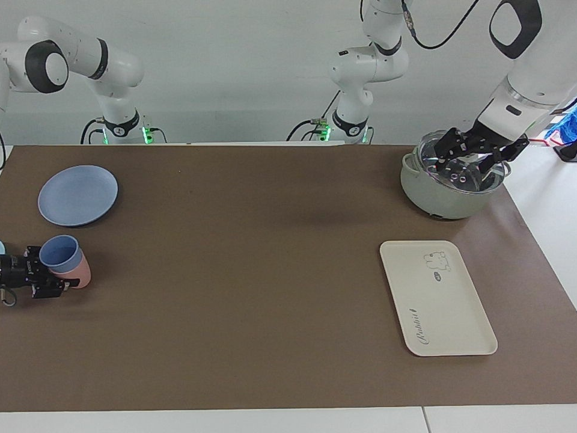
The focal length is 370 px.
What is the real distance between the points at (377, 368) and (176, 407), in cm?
45.5
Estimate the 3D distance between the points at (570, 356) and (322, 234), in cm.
63.5
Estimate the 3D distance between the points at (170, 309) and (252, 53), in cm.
122.5
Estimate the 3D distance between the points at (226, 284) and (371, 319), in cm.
36.7
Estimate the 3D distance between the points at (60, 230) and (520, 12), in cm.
109.5
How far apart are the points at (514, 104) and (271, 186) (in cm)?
66.9
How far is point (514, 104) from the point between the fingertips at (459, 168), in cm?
21.1
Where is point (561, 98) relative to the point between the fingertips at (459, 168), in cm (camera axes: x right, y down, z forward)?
1.9, -7.4, -21.6
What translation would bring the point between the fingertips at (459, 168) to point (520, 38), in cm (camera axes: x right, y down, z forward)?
-4.4, -16.1, -22.1
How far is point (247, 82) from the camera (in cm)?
176.5
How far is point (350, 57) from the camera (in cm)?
110.6
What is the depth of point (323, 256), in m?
1.01
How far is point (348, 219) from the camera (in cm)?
107.8
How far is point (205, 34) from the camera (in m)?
1.56
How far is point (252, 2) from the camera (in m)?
1.47
